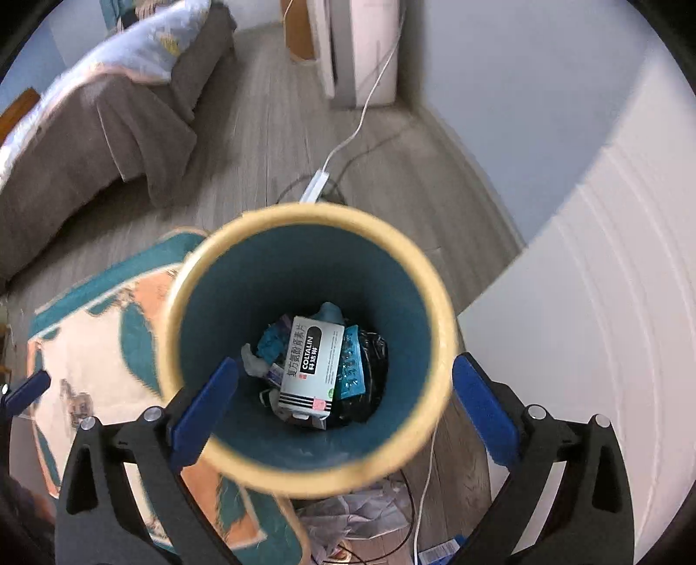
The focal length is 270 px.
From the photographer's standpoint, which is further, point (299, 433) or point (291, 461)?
point (299, 433)

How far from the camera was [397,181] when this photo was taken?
61.2 cm

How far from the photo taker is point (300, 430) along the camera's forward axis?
33.9 centimetres

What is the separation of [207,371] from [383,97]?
91.9 centimetres

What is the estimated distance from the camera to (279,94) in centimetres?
86.2

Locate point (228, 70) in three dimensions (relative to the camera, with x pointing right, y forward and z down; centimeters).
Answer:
(-69.0, 109.8, -127.4)

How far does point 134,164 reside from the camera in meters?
0.49

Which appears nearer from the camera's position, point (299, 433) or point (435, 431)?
point (299, 433)

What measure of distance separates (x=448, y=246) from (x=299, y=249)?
1.205 feet

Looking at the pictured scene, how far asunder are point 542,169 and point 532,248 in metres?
0.24

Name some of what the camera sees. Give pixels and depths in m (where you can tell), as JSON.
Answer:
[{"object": "blue-white scrap", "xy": [440, 552]}, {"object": "round waste bin", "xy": [305, 470], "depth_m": 0.168}, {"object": "wooden floor", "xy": [270, 144], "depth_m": 0.709}, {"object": "white medicine box", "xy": [311, 367], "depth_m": 0.340}, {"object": "teal blister pack", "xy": [351, 365], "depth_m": 0.342}]

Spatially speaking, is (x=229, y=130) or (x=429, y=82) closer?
(x=429, y=82)

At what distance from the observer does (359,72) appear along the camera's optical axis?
64.5cm

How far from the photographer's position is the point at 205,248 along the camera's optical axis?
233 millimetres

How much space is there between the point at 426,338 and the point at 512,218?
1.326 ft

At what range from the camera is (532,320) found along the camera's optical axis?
0.786 feet

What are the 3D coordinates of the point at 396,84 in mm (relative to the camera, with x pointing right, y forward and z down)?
(187, 755, -724)

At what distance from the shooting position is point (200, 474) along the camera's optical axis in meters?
0.18
